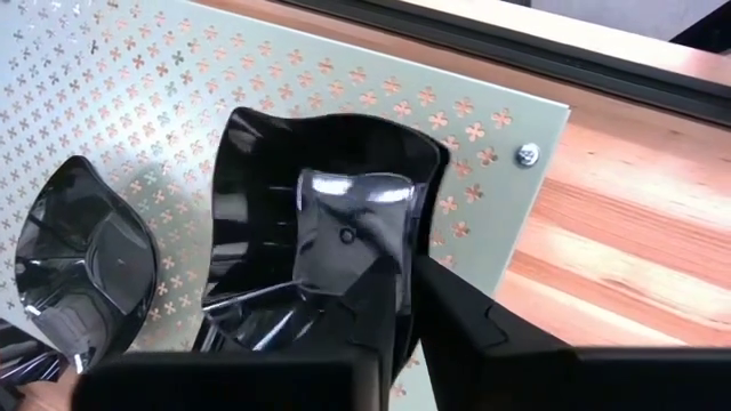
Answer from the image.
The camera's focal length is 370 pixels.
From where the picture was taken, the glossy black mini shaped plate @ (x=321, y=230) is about 12.4 cm away.
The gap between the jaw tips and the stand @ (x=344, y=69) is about 9.8 cm.
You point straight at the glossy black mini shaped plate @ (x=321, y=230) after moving 2.7 cm to the left and 0.5 cm up.
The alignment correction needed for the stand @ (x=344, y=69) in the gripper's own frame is 2.2 cm to the left and 5.5 cm up.
